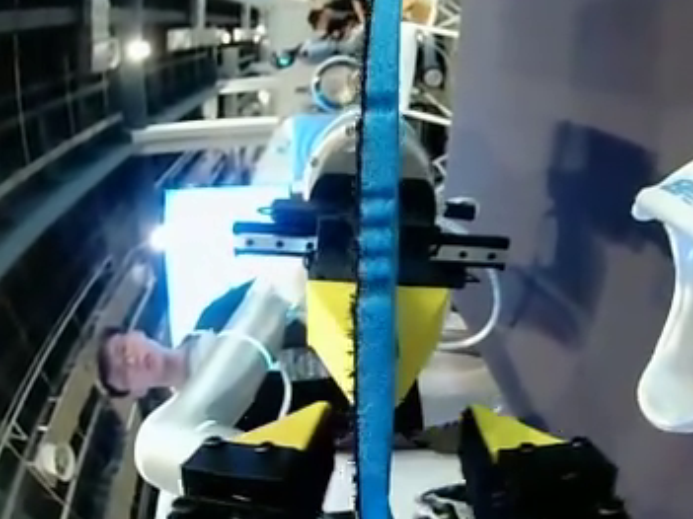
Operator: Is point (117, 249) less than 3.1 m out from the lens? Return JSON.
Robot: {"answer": false}
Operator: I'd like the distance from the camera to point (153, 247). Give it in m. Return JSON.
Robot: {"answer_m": 7.0}
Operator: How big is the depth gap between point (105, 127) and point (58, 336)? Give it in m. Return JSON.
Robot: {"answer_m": 1.1}
